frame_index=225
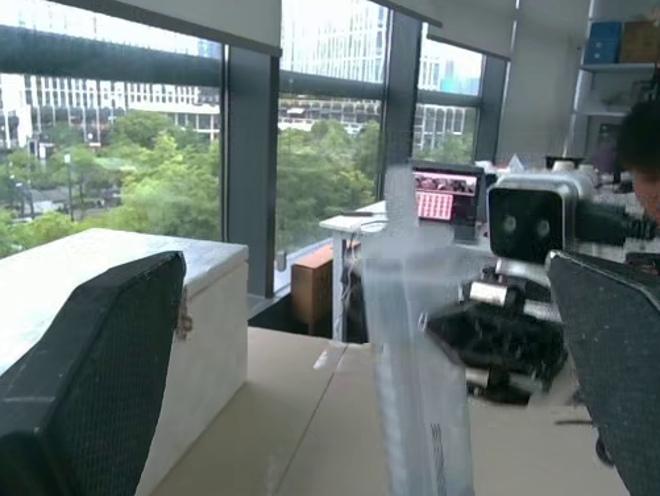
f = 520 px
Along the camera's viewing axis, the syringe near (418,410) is 9.5 in out.
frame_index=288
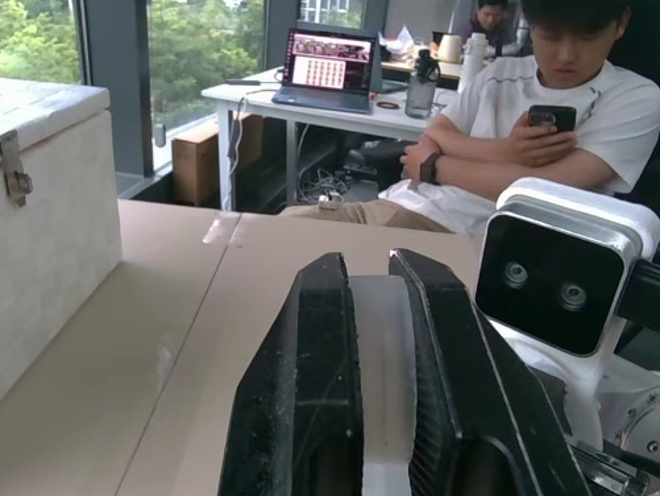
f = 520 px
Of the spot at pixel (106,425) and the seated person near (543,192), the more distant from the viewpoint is the spot at pixel (106,425).
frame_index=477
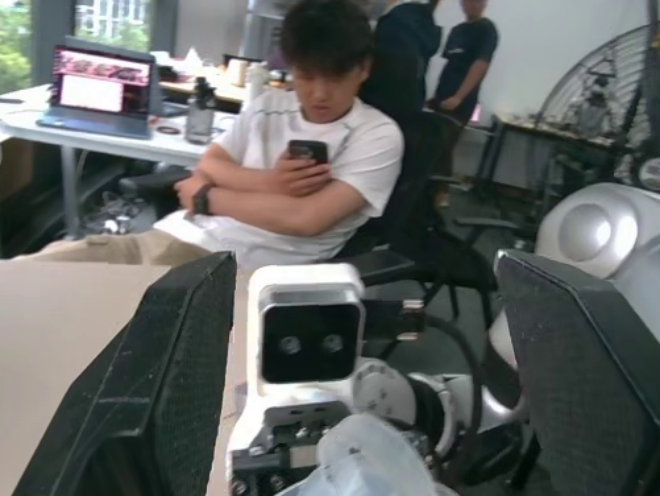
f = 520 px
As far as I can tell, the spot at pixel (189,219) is 46.1 in from the camera.
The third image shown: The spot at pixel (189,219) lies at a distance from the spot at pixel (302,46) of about 17.7 in.
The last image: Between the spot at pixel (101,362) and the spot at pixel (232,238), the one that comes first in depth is the spot at pixel (101,362).
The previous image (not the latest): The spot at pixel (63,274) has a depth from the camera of 15.3 in.
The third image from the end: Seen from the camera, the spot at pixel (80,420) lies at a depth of 2.4 in.
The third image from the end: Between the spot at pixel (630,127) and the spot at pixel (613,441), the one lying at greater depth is the spot at pixel (630,127).
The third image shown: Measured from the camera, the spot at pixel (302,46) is 42.1 in away.
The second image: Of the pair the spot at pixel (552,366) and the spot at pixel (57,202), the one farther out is the spot at pixel (57,202).
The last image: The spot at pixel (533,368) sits 3.5 in from the camera.
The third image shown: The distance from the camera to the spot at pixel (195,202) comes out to 45.5 in.
